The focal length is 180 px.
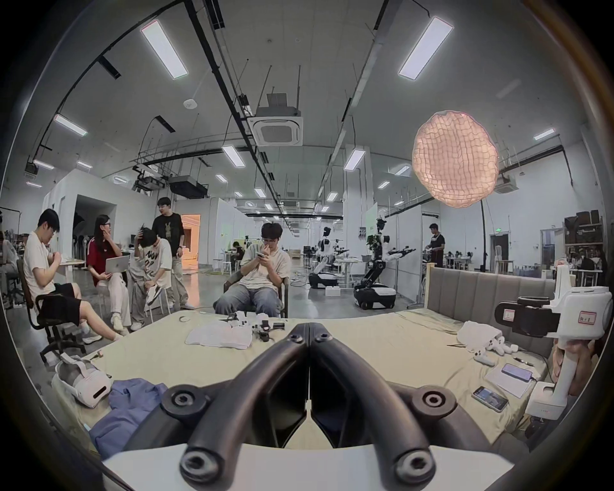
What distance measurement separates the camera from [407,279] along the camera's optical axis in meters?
3.164

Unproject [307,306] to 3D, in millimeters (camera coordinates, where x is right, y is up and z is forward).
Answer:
(-1, -1066, 3060)

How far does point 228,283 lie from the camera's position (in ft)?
5.136

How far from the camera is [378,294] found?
2.702 meters

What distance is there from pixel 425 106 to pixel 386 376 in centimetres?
608.9

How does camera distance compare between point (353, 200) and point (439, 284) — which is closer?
point (439, 284)

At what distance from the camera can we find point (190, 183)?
5.581 m

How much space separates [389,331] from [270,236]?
1329mm

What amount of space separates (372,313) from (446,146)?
7.852 ft

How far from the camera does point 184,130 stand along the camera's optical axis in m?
4.693

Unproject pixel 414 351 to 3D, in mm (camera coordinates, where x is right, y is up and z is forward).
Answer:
(516, -507, 677)

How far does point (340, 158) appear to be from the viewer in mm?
6762

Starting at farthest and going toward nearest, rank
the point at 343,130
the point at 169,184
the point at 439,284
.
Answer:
the point at 169,184 > the point at 343,130 > the point at 439,284

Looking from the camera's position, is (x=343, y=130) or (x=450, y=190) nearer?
(x=450, y=190)

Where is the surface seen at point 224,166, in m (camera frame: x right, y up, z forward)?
(-3.643, 3.485, 6.965)

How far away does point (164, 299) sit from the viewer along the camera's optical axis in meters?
1.918

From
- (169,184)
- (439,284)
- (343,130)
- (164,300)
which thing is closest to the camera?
(439,284)

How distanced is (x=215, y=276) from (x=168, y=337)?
17.471 feet

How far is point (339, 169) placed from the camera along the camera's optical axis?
707.6cm

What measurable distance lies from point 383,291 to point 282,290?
1860 mm

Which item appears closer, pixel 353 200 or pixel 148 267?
pixel 148 267

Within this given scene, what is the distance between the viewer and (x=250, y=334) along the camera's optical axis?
82.6 cm

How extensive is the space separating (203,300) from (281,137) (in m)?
3.582
